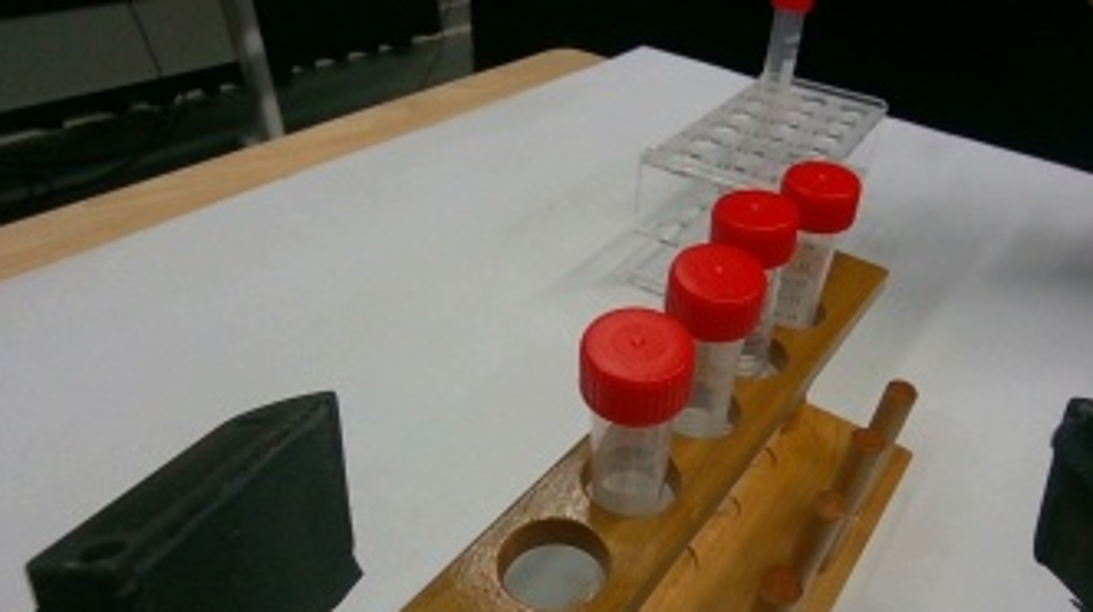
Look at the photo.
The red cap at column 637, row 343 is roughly 0.8 inches across.
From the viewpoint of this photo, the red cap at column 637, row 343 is 5.0 inches away.
